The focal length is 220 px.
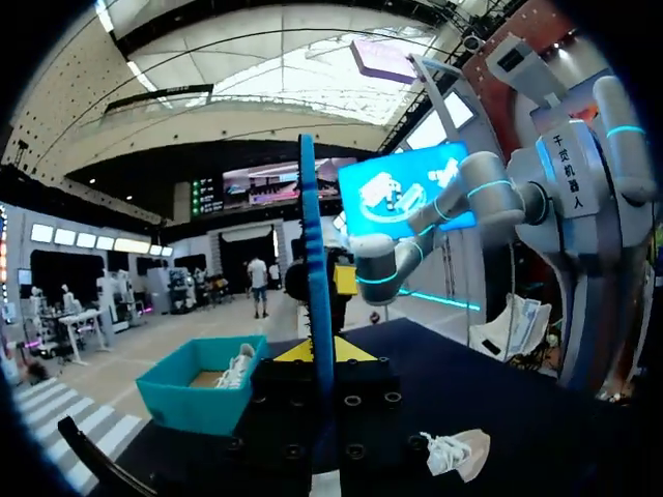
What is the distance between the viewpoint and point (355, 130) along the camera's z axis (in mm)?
5438

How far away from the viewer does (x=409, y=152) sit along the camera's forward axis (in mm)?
1421

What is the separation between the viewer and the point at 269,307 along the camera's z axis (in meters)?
5.841

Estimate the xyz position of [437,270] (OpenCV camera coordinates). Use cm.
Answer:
(210.8, 33.2, 389.4)

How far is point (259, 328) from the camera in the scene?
13.201ft

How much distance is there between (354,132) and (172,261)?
24.176ft

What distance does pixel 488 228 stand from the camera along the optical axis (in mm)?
386

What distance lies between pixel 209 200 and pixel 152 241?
2811mm

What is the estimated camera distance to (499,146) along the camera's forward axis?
172.3 centimetres

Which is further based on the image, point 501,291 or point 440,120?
point 440,120

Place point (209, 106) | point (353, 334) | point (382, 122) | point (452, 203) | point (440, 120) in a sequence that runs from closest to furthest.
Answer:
point (452, 203)
point (353, 334)
point (440, 120)
point (209, 106)
point (382, 122)

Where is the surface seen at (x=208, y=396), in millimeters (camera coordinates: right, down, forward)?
(-240, 284, 320)

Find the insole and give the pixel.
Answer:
[314,300]

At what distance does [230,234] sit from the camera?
6.725 meters

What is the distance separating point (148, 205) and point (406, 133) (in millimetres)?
8276

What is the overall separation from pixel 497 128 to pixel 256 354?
116.79 inches

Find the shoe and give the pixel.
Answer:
(456, 452)

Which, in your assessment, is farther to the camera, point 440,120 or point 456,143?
point 440,120

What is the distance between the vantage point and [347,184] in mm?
1627
